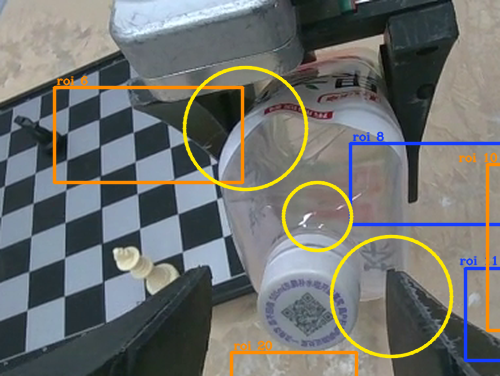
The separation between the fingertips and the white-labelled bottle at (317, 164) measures 51 millimetres.
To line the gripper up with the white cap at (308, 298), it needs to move 3 millimetres to the right.
